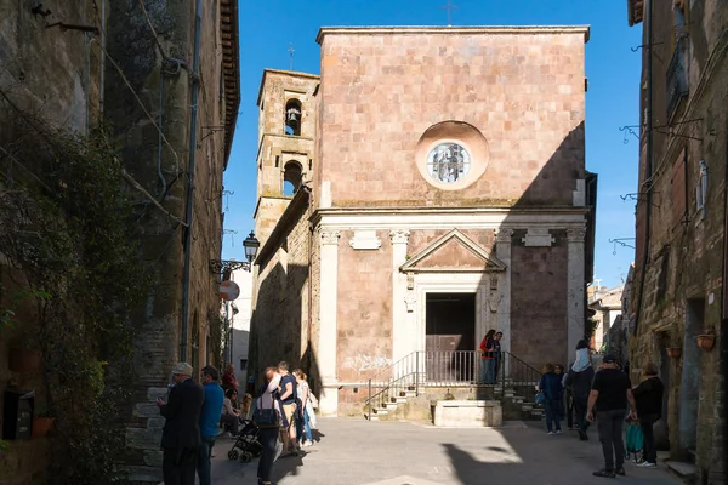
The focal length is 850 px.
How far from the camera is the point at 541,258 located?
21.9m

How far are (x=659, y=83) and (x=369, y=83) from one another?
28.9 feet

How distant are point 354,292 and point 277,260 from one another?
43.4ft

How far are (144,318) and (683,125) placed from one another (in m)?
8.01

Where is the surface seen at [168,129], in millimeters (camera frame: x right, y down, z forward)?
(-2688, -1556, 11695)

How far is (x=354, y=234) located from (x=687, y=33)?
11.1 meters

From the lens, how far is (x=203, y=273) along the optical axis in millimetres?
15312

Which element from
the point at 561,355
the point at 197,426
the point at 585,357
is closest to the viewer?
the point at 197,426

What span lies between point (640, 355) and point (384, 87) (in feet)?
34.2

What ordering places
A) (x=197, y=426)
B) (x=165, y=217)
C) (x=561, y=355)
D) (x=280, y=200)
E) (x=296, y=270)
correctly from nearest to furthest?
1. (x=197, y=426)
2. (x=165, y=217)
3. (x=561, y=355)
4. (x=296, y=270)
5. (x=280, y=200)

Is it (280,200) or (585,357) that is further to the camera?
(280,200)

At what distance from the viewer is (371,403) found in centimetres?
2102

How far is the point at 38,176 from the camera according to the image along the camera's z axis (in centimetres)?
718

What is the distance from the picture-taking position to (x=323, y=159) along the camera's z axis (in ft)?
72.9

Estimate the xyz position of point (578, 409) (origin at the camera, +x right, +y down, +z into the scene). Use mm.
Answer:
(3742, 2915, 14898)

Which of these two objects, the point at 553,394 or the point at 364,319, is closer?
the point at 553,394

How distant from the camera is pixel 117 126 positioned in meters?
11.6

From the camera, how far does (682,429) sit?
10.9 meters

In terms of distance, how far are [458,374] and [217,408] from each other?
43.6 feet

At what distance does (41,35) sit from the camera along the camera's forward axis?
7.38 m

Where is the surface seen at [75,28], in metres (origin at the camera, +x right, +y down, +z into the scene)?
(-2.60, -1.93, 7.70)

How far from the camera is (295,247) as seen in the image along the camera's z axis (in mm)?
28391

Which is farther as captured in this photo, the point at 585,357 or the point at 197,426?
the point at 585,357
